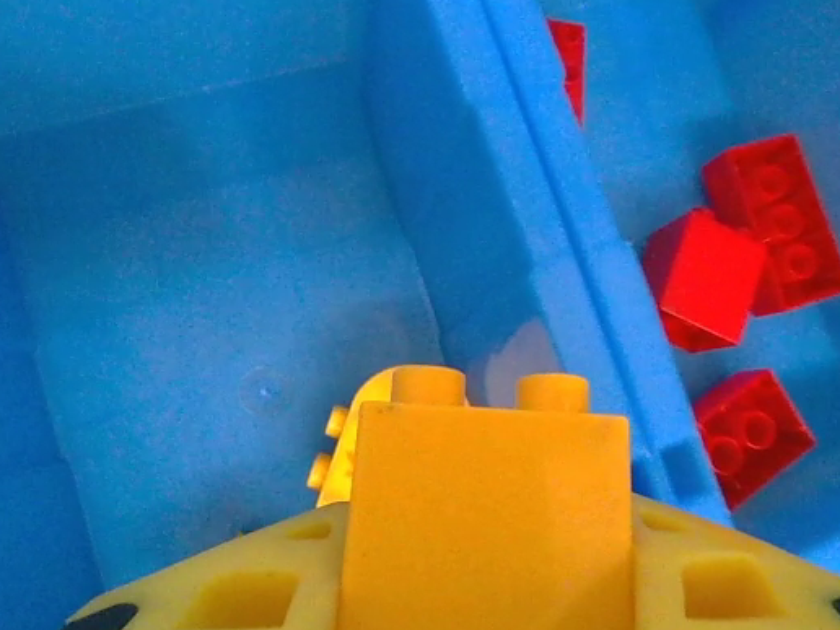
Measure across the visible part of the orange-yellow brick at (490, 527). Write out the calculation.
Real span ≈ 3.0 cm
Edge pixels: (349, 525), (631, 529)
Span in the image = sqrt((631 - 349)^2 + (529 - 525)^2) = 282 px
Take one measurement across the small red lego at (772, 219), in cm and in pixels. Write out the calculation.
Real span ≈ 6.4 cm
Edge pixels: (745, 145), (803, 304)
Span in the image = sqrt((803 - 745)^2 + (304 - 145)^2) = 169 px
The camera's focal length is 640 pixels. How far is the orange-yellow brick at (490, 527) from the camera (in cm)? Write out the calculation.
Depth = focal length * real span / span in the image = 640 * 3.0 / 282 = 6.8 cm
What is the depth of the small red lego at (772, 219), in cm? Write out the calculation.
Depth = focal length * real span / span in the image = 640 * 6.4 / 169 = 24.2 cm
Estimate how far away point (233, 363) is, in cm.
21.6
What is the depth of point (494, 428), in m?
0.070
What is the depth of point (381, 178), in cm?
23.6
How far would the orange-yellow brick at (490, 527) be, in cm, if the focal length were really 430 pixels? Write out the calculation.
Depth = focal length * real span / span in the image = 430 * 3.0 / 282 = 4.6 cm
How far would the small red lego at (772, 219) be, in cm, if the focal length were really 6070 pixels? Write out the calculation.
Depth = focal length * real span / span in the image = 6070 * 6.4 / 169 = 229.9 cm
